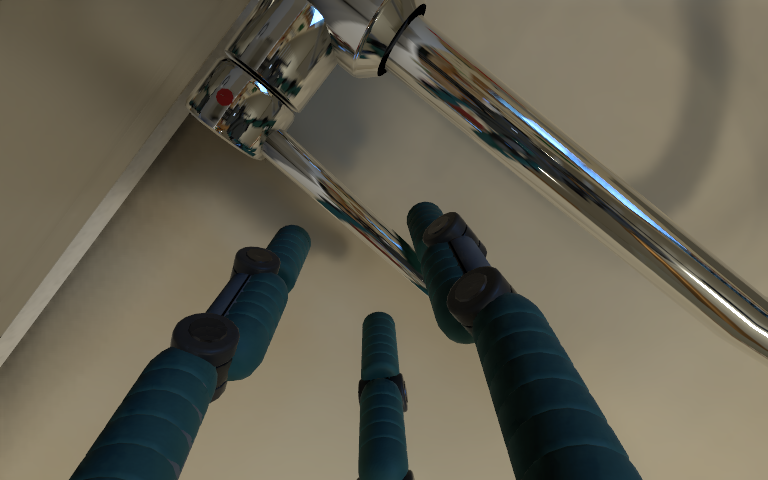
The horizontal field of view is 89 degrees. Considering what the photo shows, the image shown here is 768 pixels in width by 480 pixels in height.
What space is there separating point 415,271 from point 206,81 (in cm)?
10.0

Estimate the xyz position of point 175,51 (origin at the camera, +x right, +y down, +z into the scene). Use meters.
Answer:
(-0.093, -0.084, 0.174)

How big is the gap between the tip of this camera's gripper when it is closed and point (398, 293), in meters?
0.080

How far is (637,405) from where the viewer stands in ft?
0.815

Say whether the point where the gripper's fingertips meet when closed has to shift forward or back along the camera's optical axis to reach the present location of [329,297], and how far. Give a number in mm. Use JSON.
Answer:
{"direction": "forward", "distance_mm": 75}

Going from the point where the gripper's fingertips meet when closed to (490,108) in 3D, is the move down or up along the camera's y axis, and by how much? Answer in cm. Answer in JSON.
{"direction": "up", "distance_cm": 6.3}

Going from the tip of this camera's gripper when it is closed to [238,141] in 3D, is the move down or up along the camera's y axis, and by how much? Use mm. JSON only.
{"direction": "up", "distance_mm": 50}

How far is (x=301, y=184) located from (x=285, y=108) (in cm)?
2.8

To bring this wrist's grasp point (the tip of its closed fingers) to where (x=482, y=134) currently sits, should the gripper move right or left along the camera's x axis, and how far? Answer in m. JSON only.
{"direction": "right", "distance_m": 0.045}

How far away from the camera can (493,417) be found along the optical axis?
0.812ft

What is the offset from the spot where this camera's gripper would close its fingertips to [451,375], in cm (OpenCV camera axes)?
(5.0, 6.9, 7.9)

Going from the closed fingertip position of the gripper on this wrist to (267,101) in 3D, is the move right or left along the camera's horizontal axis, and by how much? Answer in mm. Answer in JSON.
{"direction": "left", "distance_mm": 33}

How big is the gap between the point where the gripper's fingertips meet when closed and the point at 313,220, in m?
0.085

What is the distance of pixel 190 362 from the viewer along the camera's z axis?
0.279 ft

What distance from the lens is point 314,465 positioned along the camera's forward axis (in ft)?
0.814

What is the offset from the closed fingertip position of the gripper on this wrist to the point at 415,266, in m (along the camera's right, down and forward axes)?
(0.020, -0.006, -0.017)

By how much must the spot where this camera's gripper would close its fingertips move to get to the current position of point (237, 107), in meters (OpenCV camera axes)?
(-0.042, -0.061, -0.032)

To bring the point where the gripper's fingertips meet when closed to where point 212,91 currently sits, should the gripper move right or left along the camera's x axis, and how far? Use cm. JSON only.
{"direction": "left", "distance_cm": 5.1}

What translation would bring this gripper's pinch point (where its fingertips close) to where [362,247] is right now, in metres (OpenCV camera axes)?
(-0.005, -0.011, 0.074)
